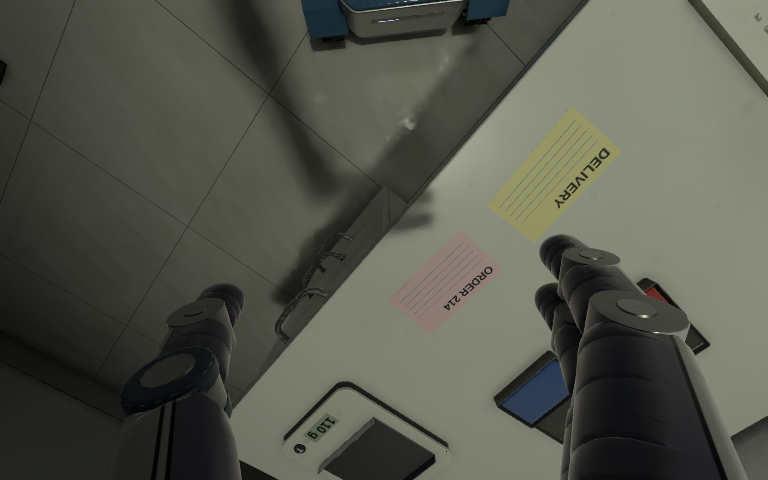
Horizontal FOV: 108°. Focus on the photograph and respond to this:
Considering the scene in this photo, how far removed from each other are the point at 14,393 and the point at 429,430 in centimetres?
178.9

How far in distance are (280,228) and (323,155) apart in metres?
0.331

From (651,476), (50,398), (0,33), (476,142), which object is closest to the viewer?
(651,476)

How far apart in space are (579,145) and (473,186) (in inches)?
4.53

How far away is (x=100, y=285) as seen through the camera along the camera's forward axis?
46.66 inches

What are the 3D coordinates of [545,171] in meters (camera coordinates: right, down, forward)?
(0.175, -0.074, 0.304)

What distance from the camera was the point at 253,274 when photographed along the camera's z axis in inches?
45.69

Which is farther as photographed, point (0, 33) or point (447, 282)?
point (0, 33)

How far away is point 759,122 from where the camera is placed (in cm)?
28.7

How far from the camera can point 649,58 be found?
10.60 inches

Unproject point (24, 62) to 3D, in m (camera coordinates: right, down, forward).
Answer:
(-1.177, -0.581, 0.917)

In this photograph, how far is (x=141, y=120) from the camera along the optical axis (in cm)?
97.1

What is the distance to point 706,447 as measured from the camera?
3.7 cm

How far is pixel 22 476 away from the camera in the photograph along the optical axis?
1.024 m

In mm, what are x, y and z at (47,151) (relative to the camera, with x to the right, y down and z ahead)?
(-1211, -319, 1009)

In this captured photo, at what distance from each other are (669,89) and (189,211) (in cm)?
130.3

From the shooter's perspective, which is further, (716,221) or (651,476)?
(716,221)

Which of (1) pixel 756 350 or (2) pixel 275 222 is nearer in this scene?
(1) pixel 756 350

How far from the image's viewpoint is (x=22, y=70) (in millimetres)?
925

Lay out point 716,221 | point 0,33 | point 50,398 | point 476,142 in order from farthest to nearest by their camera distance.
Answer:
point 50,398 > point 0,33 > point 716,221 > point 476,142

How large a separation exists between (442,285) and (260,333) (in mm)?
1159

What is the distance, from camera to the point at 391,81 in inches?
36.38

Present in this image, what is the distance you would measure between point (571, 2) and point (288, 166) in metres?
1.035
